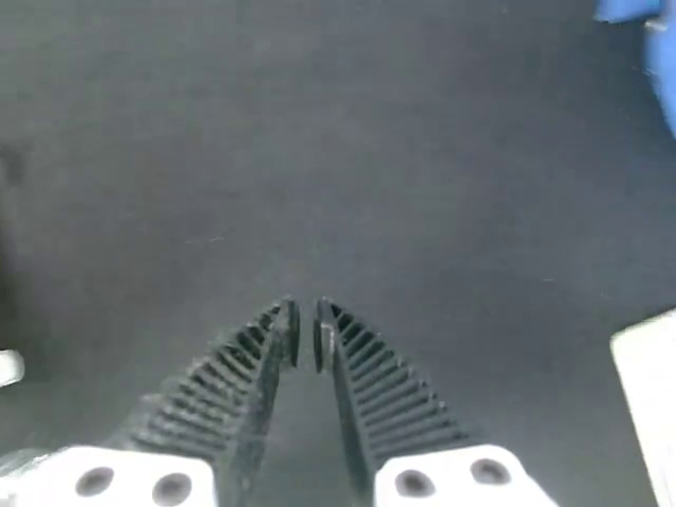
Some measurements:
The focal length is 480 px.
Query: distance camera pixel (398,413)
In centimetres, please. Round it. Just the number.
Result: 9
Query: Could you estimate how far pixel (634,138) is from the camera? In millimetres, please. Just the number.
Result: 236
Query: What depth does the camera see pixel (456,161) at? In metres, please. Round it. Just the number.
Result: 0.24
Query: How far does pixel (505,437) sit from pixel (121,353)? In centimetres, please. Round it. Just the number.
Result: 22
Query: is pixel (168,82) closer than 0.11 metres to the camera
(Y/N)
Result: N
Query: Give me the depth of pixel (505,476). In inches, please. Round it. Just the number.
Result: 3
